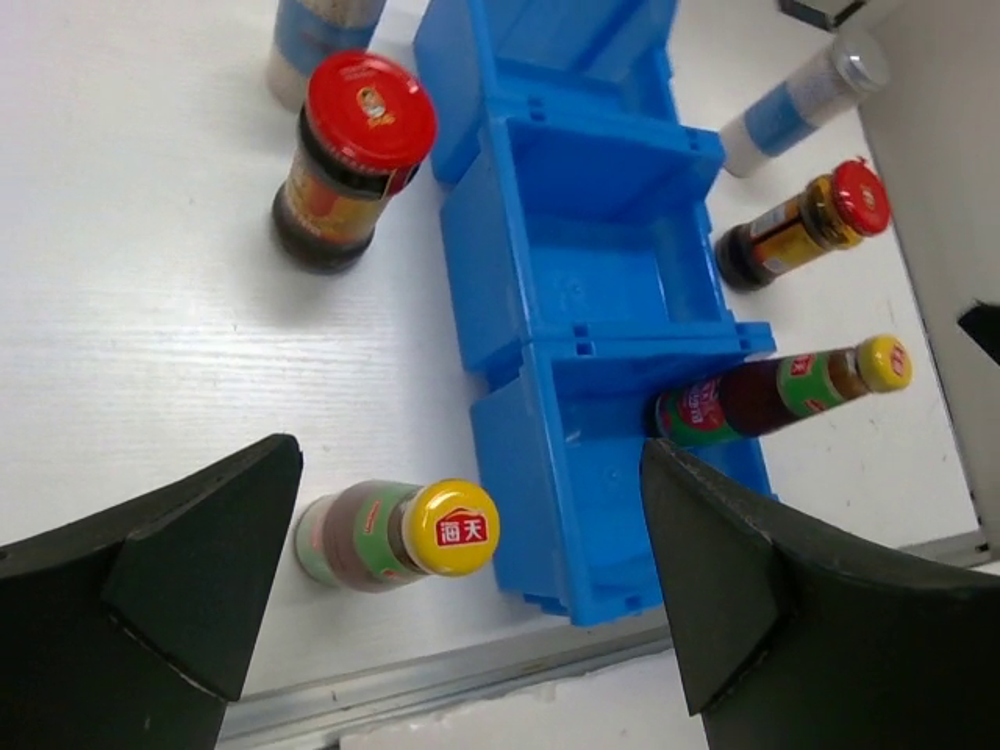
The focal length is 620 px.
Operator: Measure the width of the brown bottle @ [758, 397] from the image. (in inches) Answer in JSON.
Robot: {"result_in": 1.7}
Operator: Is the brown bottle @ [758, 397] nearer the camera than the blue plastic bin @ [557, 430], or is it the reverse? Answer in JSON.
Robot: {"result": "blue plastic bin"}
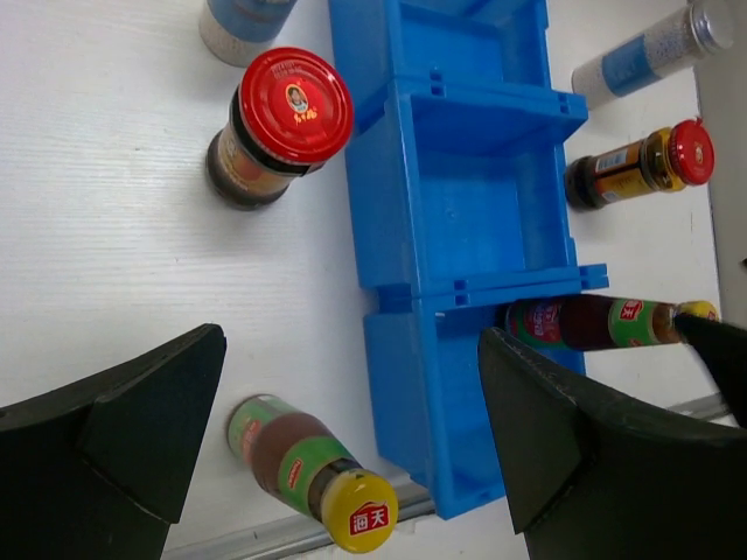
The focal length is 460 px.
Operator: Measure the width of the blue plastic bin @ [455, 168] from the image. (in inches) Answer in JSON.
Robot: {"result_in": 6.0}
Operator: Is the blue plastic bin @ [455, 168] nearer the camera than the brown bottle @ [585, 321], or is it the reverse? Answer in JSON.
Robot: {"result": "brown bottle"}
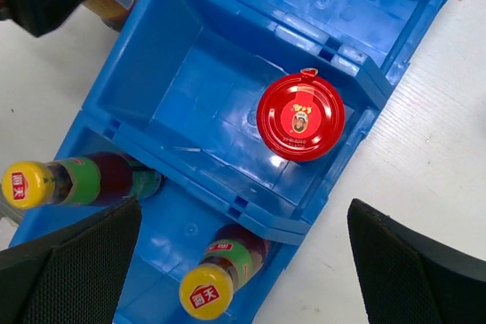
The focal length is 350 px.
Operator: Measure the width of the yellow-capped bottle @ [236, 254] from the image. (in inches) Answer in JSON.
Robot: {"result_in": 1.3}
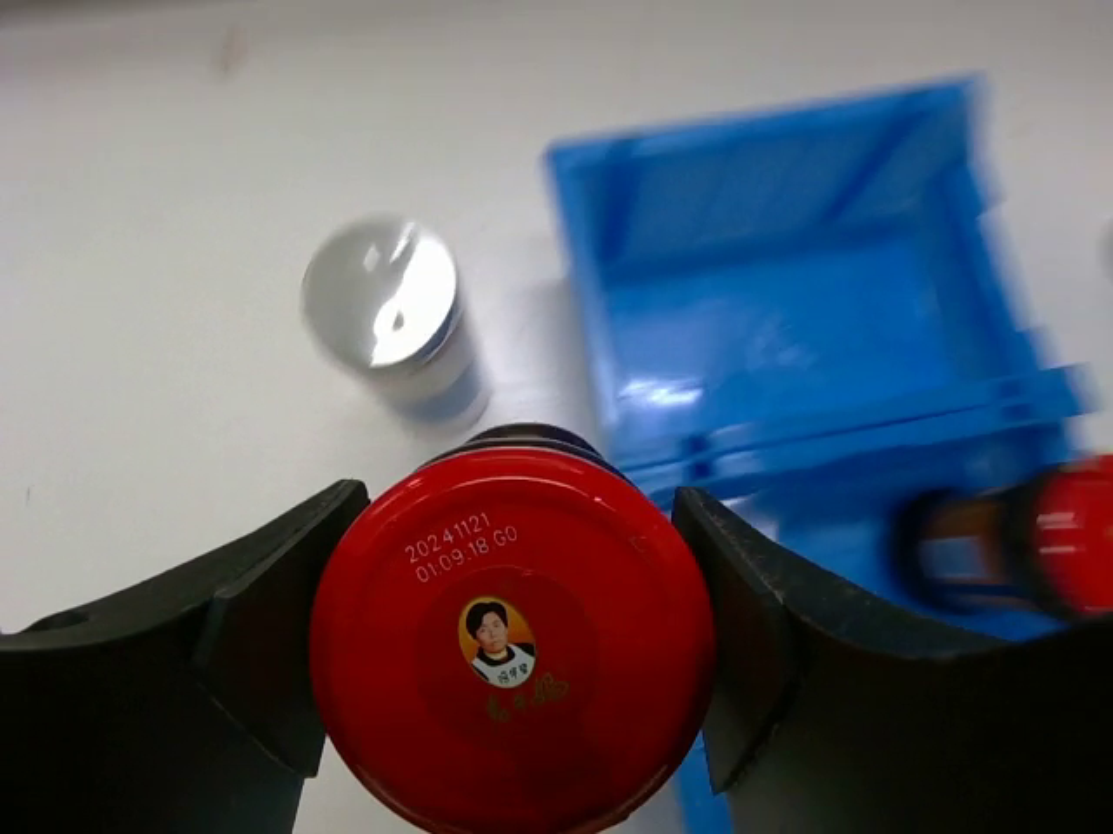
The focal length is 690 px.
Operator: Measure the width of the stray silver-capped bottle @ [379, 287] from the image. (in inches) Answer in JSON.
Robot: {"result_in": 2.1}
